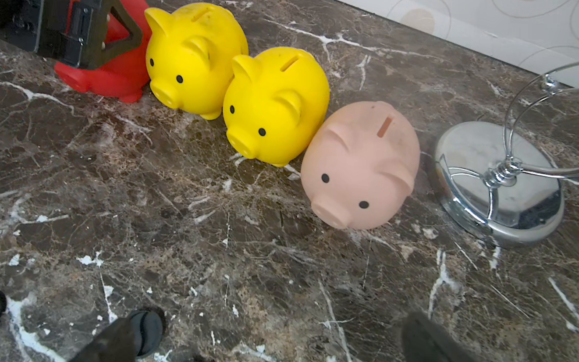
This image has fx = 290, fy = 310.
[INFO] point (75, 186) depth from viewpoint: 29.4 centimeters
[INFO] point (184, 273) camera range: 27.6 centimeters
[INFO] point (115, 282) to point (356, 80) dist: 36.7 centimeters
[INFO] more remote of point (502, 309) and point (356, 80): point (356, 80)
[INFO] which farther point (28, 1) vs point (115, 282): point (115, 282)
